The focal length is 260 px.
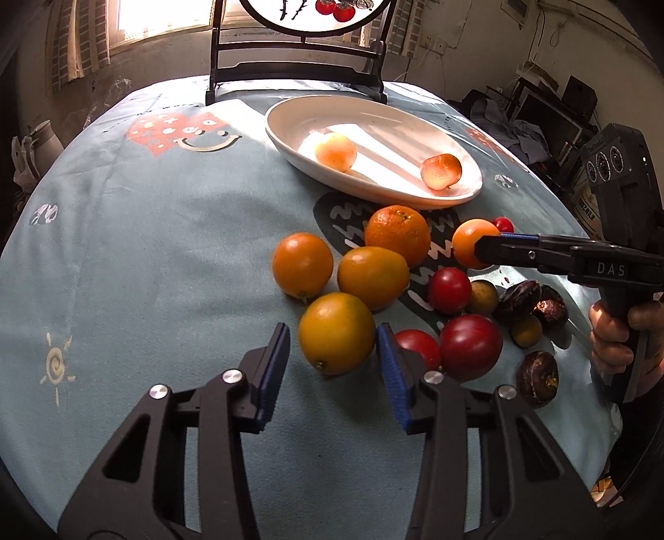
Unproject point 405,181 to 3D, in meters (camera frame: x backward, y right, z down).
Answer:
(-0.248, 0.076, -0.085)

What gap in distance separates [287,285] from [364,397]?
7.3cm

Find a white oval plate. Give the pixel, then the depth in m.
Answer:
(290, 119), 0.273 m

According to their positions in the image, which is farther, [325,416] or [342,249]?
[342,249]

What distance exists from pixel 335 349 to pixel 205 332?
0.244 ft

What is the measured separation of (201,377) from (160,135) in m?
0.29

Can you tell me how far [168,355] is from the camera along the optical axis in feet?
0.37

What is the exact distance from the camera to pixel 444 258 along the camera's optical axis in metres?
0.20

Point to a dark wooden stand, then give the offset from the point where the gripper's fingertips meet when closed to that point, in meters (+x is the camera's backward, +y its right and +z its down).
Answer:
(294, 71), offset (-0.277, -0.077, -0.424)

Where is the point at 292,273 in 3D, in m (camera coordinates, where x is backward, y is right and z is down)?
(-0.133, -0.021, 0.005)

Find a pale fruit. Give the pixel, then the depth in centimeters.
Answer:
(336, 150), 20.8 centimeters

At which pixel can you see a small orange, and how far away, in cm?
(442,171), 21.9 cm

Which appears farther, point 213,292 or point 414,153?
point 414,153

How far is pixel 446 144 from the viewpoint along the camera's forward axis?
1.021 ft

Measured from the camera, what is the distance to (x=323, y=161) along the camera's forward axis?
0.21m

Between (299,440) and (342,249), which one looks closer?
(299,440)

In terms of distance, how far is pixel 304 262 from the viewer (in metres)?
0.13

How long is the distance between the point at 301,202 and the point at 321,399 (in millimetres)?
150

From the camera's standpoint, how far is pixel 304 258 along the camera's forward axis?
13.5cm

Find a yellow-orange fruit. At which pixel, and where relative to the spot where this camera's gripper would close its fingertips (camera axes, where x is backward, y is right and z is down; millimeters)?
(336, 338), offset (23, 2, -2)

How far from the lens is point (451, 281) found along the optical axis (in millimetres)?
151

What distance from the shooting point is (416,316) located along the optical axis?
158 millimetres

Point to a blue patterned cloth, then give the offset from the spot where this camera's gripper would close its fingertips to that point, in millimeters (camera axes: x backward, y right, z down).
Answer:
[165, 249], offset (-21, -117, -45)
